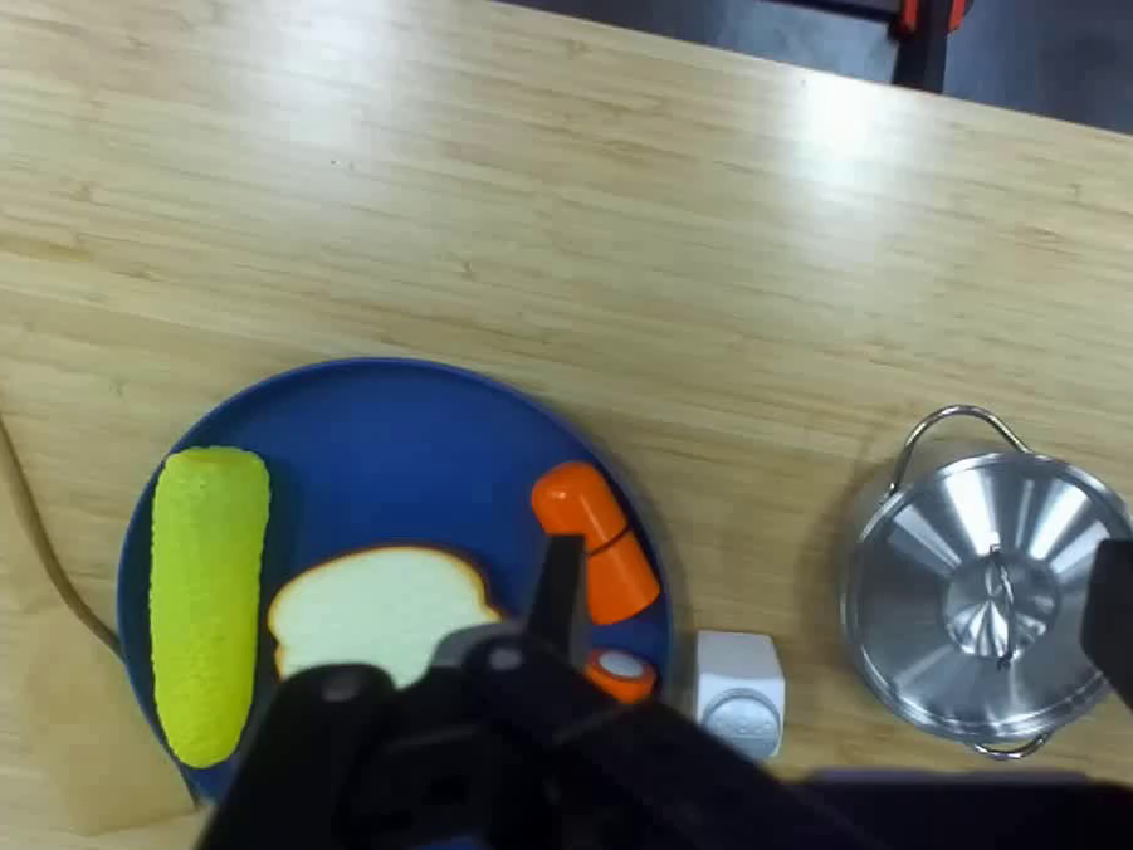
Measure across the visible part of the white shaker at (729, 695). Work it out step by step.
Real size ≈ 3.6 cm
Edges: (695, 694), (785, 698)
Size in the image = √((785 - 695)² + (698 - 694)²) = 90 px
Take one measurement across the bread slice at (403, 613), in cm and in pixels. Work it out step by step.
Real size ≈ 9.4 cm
Edges: (272, 637), (485, 599)
Size in the image = √((485 - 272)² + (637 - 599)²) = 216 px
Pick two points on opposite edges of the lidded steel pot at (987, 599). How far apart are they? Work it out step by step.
Real size ≈ 12.1 cm
Edges: (908, 722), (1068, 464)
Size in the image = √((1068 - 908)² + (722 - 464)²) = 304 px
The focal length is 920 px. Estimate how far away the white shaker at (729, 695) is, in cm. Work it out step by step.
Depth = focal length × real size / size in the image = 920 × 3.6 / 90 = 36.8 cm
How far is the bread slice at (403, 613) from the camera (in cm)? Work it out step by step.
Depth = focal length × real size / size in the image = 920 × 9.4 / 216 = 40.0 cm
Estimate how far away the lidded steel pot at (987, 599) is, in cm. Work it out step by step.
Depth = focal length × real size / size in the image = 920 × 12.1 / 304 = 36.6 cm
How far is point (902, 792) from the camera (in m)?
0.095
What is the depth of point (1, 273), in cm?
38.6
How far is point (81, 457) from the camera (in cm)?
40.5
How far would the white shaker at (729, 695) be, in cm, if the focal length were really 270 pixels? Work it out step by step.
Depth = focal length × real size / size in the image = 270 × 3.6 / 90 = 10.8 cm
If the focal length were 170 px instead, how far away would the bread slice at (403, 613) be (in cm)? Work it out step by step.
Depth = focal length × real size / size in the image = 170 × 9.4 / 216 = 7.4 cm
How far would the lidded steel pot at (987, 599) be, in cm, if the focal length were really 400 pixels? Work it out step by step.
Depth = focal length × real size / size in the image = 400 × 12.1 / 304 = 15.9 cm
